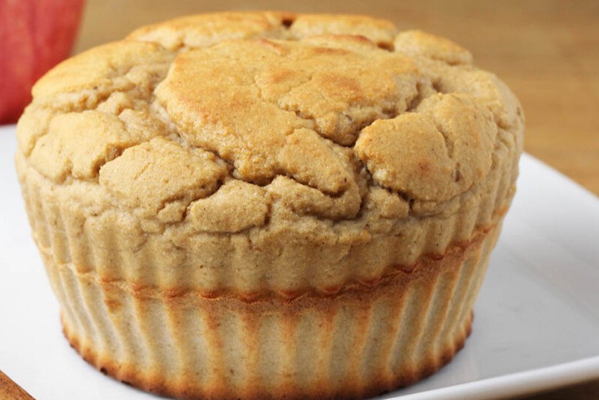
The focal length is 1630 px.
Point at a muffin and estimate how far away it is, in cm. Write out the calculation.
Position in the image: (268, 204)
Edges: (27, 211), (512, 192)
Size in the image = √((512 − 27)² + (211 − 192)²) = 485 px
Real size ≈ 7.2 cm
Distance from the camera = focal length × real size ÷ size in the image = 1630 × 7.2 ÷ 485 = 24.2 cm
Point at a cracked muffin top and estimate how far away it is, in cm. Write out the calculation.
Position in the image: (273, 123)
Edges: (18, 127), (521, 127)
Size in the image = 521 − 18 = 503 px
Real size ≈ 7.5 cm
Distance from the camera = focal length × real size ÷ size in the image = 1630 × 7.5 ÷ 503 = 24.3 cm
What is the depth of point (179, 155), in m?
0.236
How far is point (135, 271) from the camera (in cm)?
24.1
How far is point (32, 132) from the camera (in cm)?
25.2
